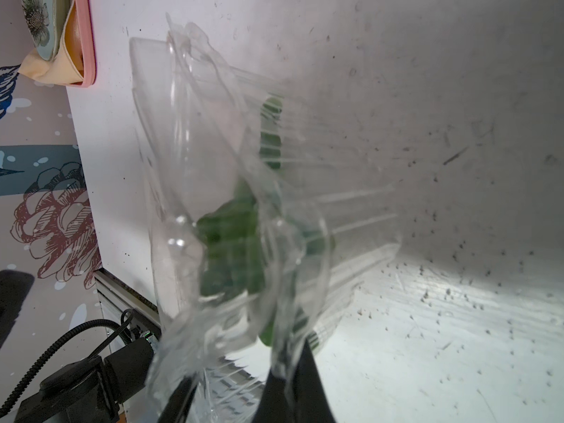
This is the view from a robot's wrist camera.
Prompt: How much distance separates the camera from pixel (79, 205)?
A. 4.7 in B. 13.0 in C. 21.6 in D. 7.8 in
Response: C. 21.6 in

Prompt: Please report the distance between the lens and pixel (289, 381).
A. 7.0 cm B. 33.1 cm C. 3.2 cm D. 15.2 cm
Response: A. 7.0 cm

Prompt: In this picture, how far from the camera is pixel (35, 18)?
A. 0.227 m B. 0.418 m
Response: B. 0.418 m

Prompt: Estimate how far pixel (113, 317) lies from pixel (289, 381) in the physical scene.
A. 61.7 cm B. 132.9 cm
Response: A. 61.7 cm

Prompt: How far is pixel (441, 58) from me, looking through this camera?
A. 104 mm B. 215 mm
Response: A. 104 mm

